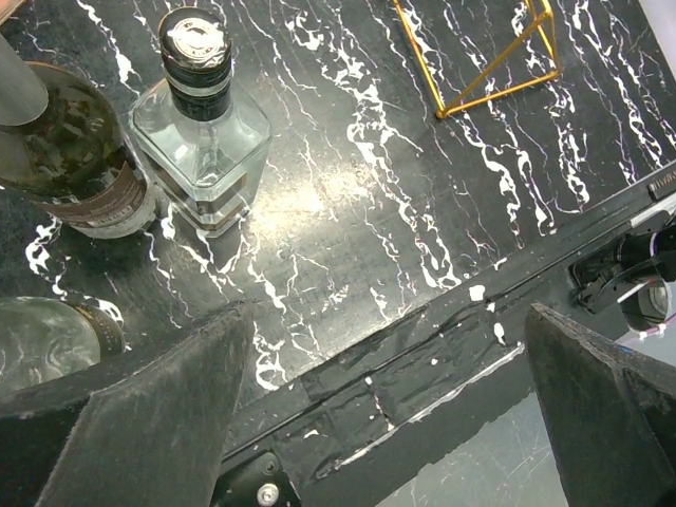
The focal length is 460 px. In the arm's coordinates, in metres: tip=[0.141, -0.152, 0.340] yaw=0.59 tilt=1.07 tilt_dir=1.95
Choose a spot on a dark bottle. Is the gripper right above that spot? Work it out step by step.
Dark bottle: at (39, 132)
Where the gripper would land: (273, 324)
Gap right in the picture ≈ -0.140 m
Gap up in the picture ≈ 0.090 m
Picture right, in the arm's axes = (cos(yaw), sin(yaw)) = (cos(0.59), sin(0.59)) = (0.831, 0.556)
Picture up, in the arm's axes = (-sin(yaw), cos(yaw)) = (-0.556, 0.831)
Move = gap right × picture right + gap up × picture up = -0.140 × (0.831, 0.556) + 0.090 × (-0.556, 0.831) = (-0.166, -0.003) m
Target = tip + move = (0.141, -0.152) + (-0.166, -0.003) = (-0.025, -0.155) m
Length of the move = √((-0.166)² + (-0.003)²) = 0.166 m
Lined up (within 0.02 m)? 0.166 ≥ 0.02, so no
